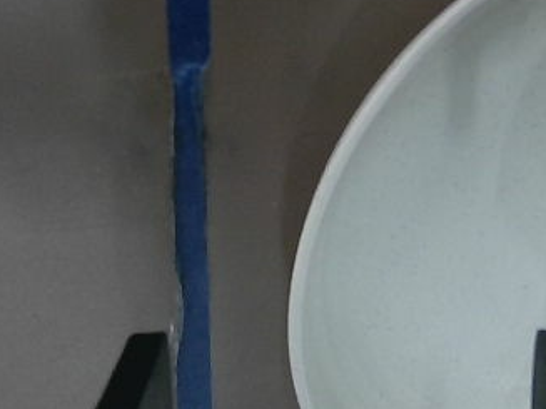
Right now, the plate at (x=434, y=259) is 7.5 cm from the gripper tips.
